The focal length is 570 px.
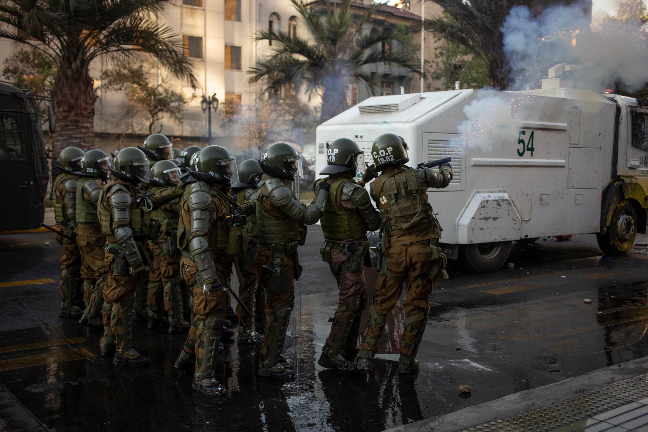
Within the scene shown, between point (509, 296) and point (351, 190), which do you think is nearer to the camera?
point (351, 190)

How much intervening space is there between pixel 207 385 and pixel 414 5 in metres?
34.7

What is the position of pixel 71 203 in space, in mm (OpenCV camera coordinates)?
(-2929, -143, 6582)

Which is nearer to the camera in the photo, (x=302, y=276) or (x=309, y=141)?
(x=302, y=276)

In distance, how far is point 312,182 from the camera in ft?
96.6

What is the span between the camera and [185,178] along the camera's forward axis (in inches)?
188

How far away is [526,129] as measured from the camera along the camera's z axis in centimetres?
927

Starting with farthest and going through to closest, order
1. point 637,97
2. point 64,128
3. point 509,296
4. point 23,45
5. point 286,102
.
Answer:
point 286,102, point 23,45, point 64,128, point 637,97, point 509,296

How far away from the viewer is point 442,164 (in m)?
5.40

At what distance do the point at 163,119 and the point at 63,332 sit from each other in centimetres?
2745

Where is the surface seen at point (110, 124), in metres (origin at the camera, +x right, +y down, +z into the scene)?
(-11.52, -4.91, 30.61)

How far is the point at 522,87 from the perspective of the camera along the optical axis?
38.5 feet

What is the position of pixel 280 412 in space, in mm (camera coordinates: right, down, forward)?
(-311, 1399, 4035)

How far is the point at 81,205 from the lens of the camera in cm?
611

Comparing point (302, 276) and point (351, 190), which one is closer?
point (351, 190)

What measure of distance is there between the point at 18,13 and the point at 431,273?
1311 centimetres

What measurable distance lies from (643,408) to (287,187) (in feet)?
9.89

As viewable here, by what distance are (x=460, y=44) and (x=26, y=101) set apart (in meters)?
11.3

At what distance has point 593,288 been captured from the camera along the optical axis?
8266mm

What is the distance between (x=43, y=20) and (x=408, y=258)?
1139 cm

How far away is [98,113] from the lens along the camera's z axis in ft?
100

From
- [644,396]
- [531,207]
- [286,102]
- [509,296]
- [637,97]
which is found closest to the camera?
[644,396]

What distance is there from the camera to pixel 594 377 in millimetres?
4547
